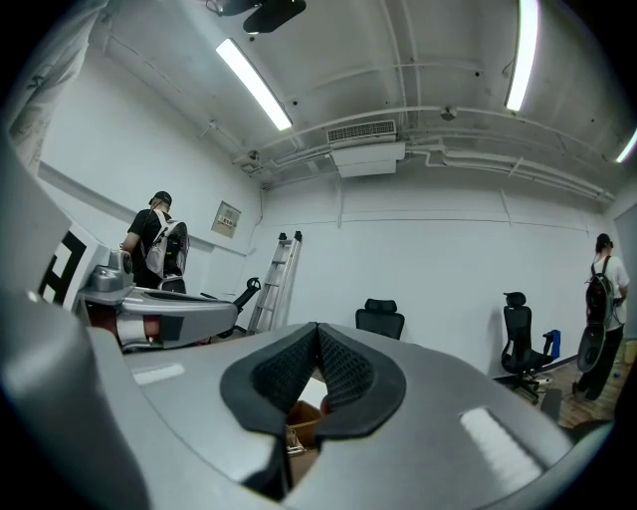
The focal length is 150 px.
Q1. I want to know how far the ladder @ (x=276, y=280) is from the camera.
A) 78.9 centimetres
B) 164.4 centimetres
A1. A

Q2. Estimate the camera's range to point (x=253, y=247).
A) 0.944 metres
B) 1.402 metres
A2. A

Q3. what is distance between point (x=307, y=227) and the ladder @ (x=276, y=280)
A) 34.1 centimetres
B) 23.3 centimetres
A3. A

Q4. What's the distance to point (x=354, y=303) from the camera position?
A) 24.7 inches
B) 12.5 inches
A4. A

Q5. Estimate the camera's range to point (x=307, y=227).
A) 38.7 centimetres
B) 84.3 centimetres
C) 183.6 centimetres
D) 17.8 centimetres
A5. B

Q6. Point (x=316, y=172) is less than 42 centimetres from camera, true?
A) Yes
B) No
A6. B

